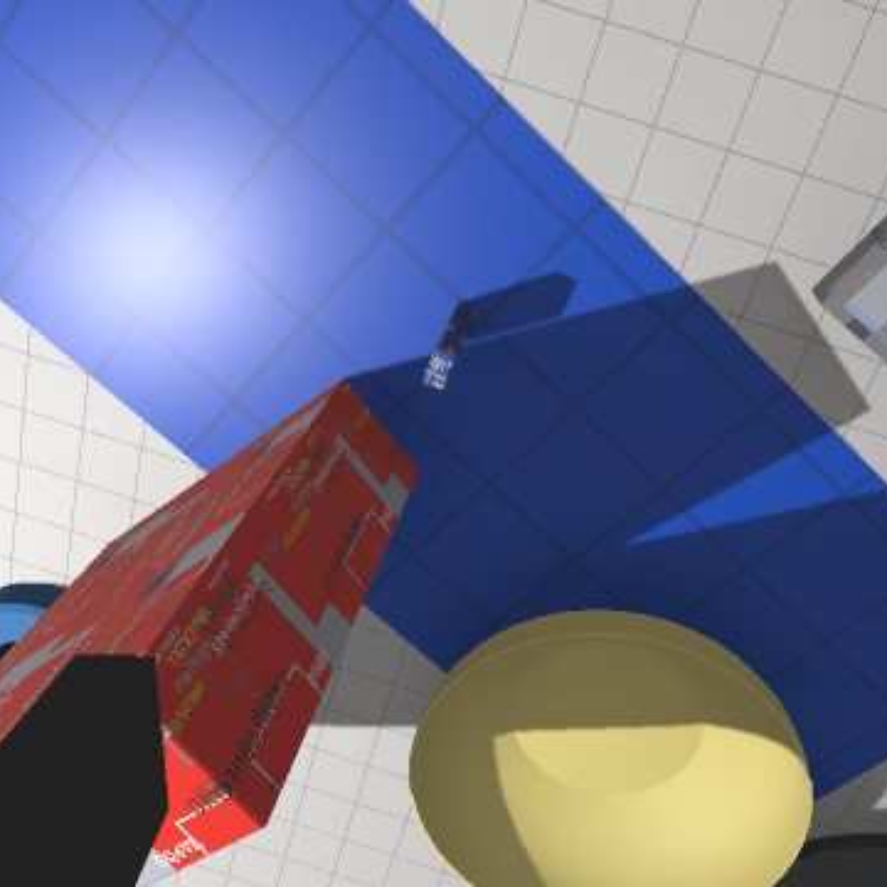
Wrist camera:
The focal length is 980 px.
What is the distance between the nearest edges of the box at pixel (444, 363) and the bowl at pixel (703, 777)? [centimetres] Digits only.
10.7
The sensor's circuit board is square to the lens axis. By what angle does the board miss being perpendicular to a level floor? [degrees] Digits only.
63
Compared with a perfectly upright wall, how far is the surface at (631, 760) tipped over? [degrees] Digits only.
90
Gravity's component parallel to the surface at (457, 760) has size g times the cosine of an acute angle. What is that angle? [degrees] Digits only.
47
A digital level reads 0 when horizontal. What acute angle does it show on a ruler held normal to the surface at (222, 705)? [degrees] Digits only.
0
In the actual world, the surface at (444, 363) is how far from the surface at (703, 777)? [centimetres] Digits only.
24.2
